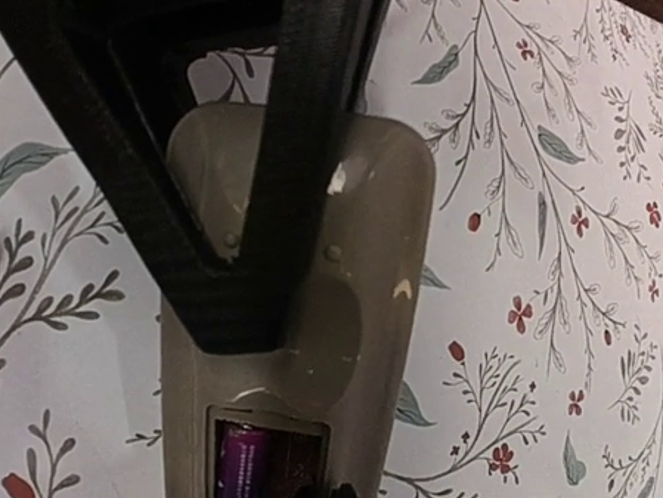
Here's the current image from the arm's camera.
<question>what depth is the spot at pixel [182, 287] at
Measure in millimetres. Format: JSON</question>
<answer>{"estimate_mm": 77}</answer>
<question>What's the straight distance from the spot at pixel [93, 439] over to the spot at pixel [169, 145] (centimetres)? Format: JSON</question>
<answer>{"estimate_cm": 8.7}</answer>
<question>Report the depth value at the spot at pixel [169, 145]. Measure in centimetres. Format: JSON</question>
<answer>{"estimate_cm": 8.5}</answer>
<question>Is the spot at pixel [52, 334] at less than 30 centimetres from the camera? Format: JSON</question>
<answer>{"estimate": true}</answer>
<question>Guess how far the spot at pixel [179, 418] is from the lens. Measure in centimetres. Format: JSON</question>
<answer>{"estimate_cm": 9.4}</answer>
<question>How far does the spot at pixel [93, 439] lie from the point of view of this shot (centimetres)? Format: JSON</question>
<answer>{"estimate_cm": 12.0}</answer>
